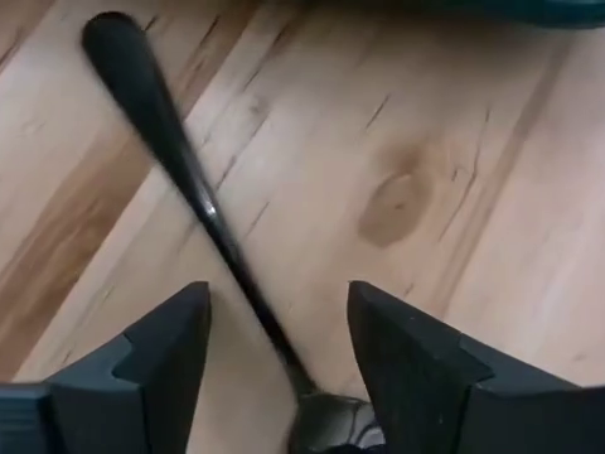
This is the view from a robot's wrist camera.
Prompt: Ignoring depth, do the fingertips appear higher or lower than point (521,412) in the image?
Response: higher

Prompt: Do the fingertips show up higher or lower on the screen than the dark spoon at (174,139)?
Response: lower

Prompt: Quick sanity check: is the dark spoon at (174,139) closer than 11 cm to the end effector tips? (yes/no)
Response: yes

